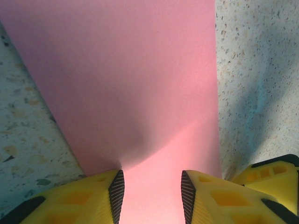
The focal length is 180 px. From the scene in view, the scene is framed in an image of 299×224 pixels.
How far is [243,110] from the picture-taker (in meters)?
0.154

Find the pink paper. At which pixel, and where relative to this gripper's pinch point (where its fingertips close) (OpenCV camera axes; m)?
(140,84), offset (-0.005, -0.047, -0.008)

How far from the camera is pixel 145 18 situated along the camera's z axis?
0.076 metres

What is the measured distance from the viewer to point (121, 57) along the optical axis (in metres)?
0.075

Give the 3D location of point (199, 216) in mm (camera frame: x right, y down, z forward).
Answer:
(17, 36, 62)

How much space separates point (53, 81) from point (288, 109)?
0.260m

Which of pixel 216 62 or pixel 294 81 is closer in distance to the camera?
pixel 216 62

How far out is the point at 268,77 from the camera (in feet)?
0.536

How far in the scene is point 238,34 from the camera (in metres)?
0.118

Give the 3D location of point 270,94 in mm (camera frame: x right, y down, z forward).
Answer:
(120, -17, 179)

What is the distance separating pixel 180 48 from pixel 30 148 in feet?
0.261

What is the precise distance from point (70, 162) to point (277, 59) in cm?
18.7

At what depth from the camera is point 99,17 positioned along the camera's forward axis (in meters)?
0.066

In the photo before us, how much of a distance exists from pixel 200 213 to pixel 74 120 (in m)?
0.057

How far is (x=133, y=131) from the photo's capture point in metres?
0.091

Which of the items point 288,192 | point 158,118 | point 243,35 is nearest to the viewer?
point 158,118

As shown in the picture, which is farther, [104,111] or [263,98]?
[263,98]

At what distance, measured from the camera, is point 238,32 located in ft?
0.386
